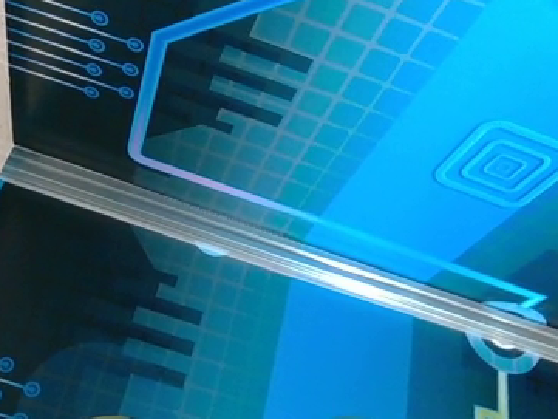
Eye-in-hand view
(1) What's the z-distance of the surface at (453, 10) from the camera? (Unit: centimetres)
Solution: 52.6 cm.
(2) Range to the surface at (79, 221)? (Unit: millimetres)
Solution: 790 mm.
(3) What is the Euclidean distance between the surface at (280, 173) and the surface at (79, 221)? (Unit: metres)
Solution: 0.280 m.
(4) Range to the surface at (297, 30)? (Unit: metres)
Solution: 0.564 m.
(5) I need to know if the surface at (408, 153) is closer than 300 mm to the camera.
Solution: No.
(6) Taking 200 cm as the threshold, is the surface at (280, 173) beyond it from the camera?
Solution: No.
